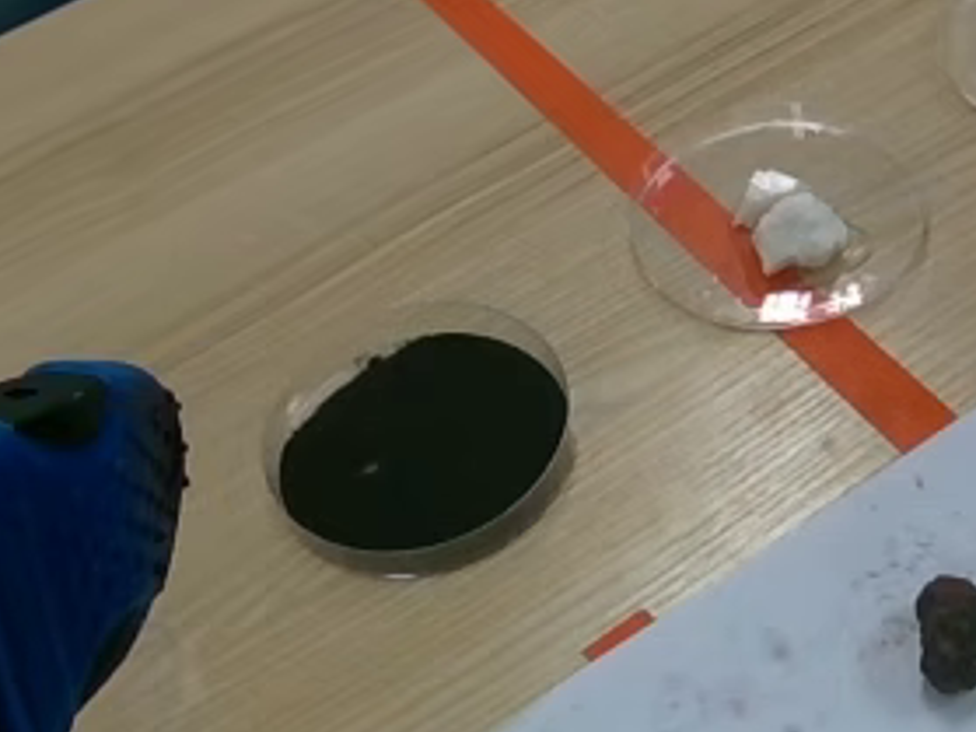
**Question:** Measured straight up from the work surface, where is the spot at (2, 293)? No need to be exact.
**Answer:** 0 inches.

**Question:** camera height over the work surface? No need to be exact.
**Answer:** 12 inches.

